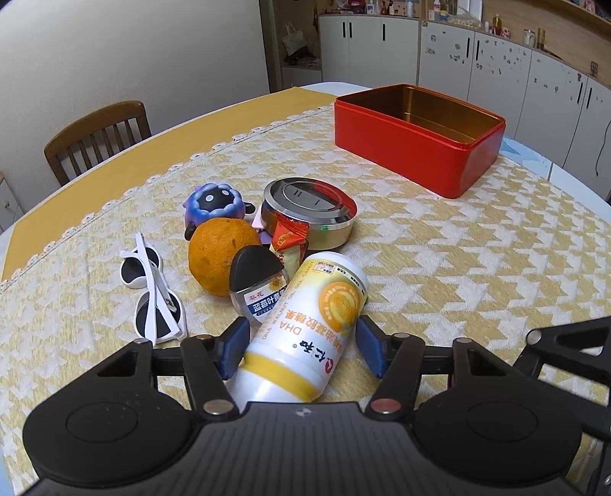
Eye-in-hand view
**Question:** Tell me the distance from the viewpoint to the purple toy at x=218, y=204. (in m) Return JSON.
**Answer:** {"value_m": 0.208}

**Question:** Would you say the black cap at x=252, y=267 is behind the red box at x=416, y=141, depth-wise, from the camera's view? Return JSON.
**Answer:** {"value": false}

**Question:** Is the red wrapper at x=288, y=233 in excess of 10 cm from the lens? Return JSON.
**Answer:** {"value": true}

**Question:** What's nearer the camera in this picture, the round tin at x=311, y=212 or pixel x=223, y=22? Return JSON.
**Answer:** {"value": "round tin at x=311, y=212"}

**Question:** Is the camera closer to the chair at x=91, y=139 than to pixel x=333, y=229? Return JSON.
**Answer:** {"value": false}

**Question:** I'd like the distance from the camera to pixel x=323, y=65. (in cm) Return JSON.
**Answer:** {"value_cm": 223.1}

